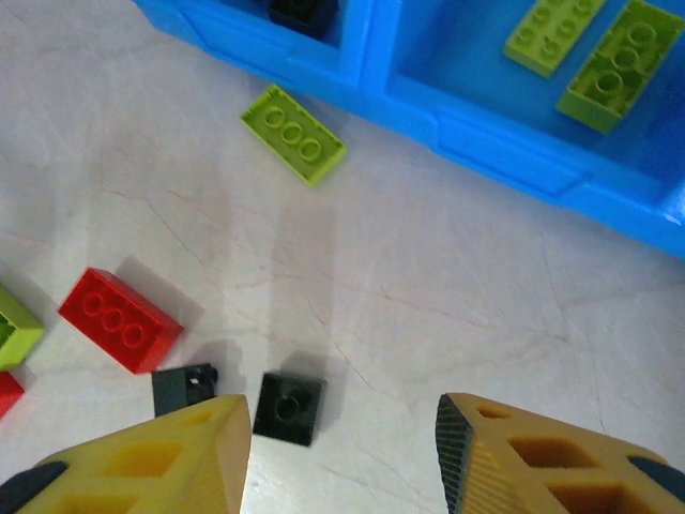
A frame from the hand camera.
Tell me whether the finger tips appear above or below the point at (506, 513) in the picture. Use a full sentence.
In the picture, the finger tips are above the point at (506, 513).
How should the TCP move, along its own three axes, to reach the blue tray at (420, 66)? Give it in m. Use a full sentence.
Measured from the fingertips in the gripper's own frame, the blue tray at (420, 66) lies 0.044m right, 0.065m up and 0.193m forward.
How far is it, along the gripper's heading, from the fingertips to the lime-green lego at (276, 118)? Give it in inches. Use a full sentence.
Depth-wise, along the approach, the lime-green lego at (276, 118) lies in front of the fingers by 7.9in.
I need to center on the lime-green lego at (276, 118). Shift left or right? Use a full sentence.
To bring the tool in line with the lime-green lego at (276, 118), nudge it left.
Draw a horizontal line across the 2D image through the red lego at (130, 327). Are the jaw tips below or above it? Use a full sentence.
In the 2D image, the jaw tips are below the red lego at (130, 327).
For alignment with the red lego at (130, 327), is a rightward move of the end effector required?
no
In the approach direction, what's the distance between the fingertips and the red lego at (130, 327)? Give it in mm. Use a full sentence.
Looking down the gripper's axis, the fingertips are behind the red lego at (130, 327) by 126mm.
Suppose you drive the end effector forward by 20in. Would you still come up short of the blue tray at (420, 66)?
no
